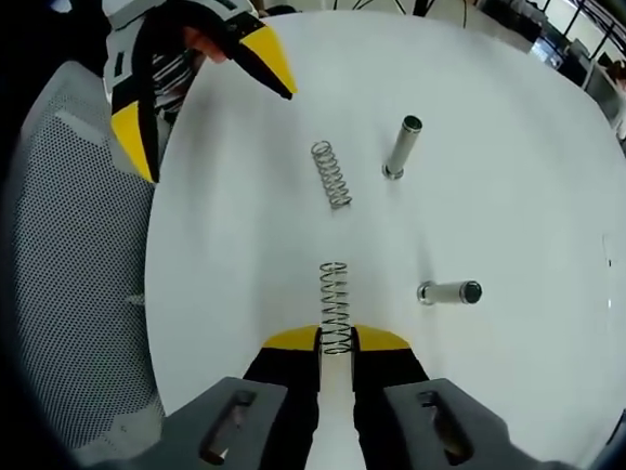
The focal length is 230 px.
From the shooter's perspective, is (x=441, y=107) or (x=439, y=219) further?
(x=441, y=107)

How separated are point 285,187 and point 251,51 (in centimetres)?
10.2

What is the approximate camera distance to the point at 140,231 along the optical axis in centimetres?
19.2

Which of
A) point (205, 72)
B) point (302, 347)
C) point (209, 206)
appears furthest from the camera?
point (205, 72)

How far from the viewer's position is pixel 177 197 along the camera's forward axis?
0.589 feet

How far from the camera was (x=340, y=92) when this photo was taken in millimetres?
193

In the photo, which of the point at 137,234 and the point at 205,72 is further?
the point at 205,72

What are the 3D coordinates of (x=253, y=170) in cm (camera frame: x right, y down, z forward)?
(-4.8, -5.2, 17.7)

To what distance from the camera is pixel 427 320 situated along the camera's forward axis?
0.447 ft

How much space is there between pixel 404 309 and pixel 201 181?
0.19m

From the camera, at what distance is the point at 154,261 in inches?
6.60

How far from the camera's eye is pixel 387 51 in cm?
21.1

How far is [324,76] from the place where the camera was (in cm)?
20.2

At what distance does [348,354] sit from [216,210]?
0.14 meters

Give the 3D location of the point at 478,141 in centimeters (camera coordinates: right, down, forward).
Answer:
(16.0, -9.1, 16.8)

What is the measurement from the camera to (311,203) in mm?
165

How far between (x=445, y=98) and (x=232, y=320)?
0.951 feet
